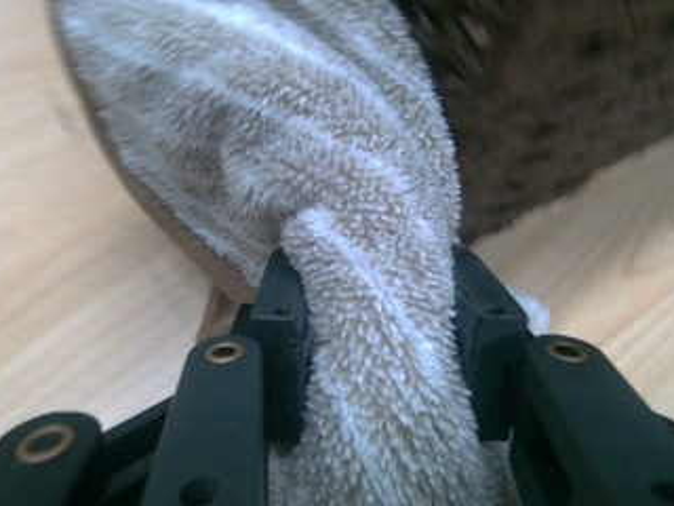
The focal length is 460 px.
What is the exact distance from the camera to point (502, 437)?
0.079 m

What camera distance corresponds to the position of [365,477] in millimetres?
69

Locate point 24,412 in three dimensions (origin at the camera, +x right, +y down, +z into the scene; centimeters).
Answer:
(-9.6, 4.9, 13.6)

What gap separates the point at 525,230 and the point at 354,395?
0.129 metres

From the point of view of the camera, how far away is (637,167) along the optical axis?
192mm

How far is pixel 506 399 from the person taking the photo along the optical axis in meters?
0.078

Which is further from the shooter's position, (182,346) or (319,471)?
(182,346)

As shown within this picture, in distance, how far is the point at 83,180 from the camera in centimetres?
17.6

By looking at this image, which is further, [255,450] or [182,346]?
[182,346]

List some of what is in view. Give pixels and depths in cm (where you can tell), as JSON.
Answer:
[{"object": "towel", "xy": [340, 190], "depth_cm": 8.7}, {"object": "basket", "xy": [595, 95]}]

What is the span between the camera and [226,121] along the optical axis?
9.2cm

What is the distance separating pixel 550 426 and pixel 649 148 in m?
0.176

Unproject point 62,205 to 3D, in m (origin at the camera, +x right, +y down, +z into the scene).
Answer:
(-0.105, -0.018, 0.171)

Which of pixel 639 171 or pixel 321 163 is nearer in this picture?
pixel 321 163

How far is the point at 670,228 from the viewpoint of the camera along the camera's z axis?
7.07 inches

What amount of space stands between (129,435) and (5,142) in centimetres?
17.5

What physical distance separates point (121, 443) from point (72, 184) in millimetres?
143

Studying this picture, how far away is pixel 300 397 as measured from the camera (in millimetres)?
75
